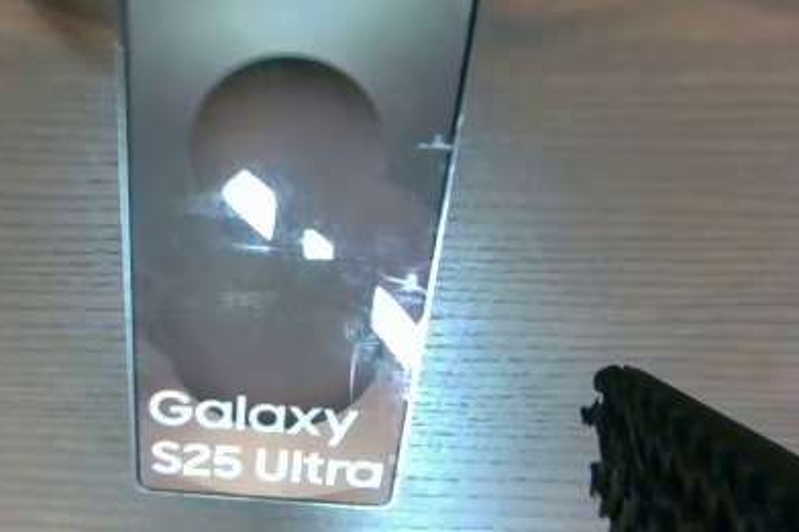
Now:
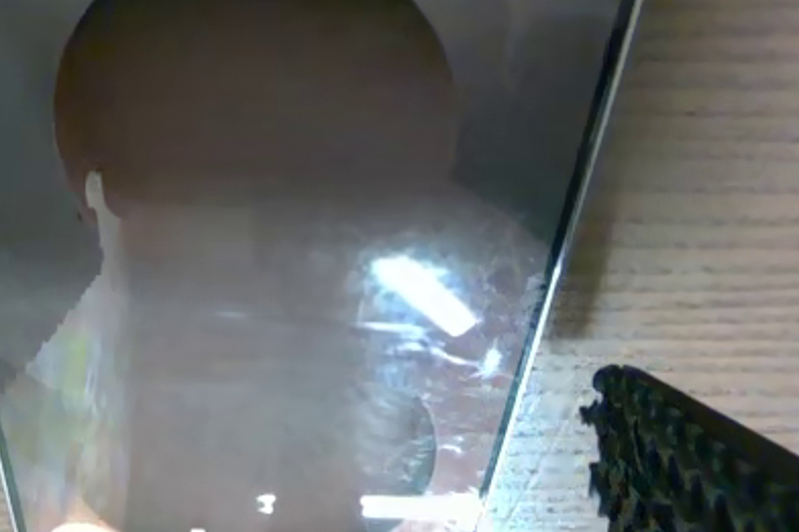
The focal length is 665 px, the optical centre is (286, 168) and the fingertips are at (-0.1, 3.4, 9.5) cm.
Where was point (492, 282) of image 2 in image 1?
[408, 233]
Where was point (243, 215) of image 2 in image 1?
[273, 196]
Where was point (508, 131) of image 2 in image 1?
[410, 154]
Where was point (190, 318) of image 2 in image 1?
[242, 256]
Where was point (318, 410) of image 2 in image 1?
[315, 311]
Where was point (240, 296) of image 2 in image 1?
[273, 239]
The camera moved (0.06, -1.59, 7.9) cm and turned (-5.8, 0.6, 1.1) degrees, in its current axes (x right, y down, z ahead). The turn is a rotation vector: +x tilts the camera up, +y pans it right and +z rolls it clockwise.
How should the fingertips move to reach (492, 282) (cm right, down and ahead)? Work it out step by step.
Same point in image 1: (408, 233)
Lens distortion: small
Without the rotation = (408, 233) rotated by (5.8, -0.6, -1.1) degrees = (401, 163)
Disparity in y = 163 − 282 = -119 px
Pixels from centre = 163 − 168 = -5 px
Depth = (focal length × move down − pixels from centre × move ahead) / disparity = (665 × (-1.59) − (-5) × 7.9) / (-119) = (-1057.35 − (-39.5)) / (-119) = -1017.85 / (-119) = 8.6 cm
Right of the camera = (x − centre x) × depth / focal length = (492 − 286) × 8.6 / 665 = 2.7 cm
Down from the camera = (y − centre y) × depth / focal length = (282 − 168) × 8.6 / 665 = 1.5 cm
From the fingertips = (right, down, depth) − fingertips = (2.7, 1.5, 8.6) − (-0.1, 3.4, 9.5) = (2.8, -1.9, -0.9) cm
Is that point where the fingertips would close? no
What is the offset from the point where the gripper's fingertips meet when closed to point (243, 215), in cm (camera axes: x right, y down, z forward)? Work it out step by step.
Same point in image 1: (273, 196)
Lens distortion: small
Without the rotation = (273, 196) rotated by (5.8, -0.6, -1.1) degrees = (266, 129)
Disparity in y = 129 − 215 = -86 px
Pixels from centre = 129 − 168 = -39 px
Depth = (focal length × move down − pixels from centre × move ahead) / disparity = (665 × (-1.59) − (-39) × 7.9) / (-86) = (-1057.35 − (-308.1)) / (-86) = -749.25 / (-86) = 8.7 cm
Right of the camera = (x − centre x) × depth / focal length = (243 − 286) × 8.7 / 665 = -0.6 cm
Down from the camera = (y − centre y) × depth / focal length = (215 − 168) × 8.7 / 665 = 0.6 cm
From the fingertips = (right, down, depth) − fingertips = (-0.6, 0.6, 8.7) − (-0.1, 3.4, 9.5) = (-0.5, -2.8, -0.8) cm
Is that point where the fingertips would close? no
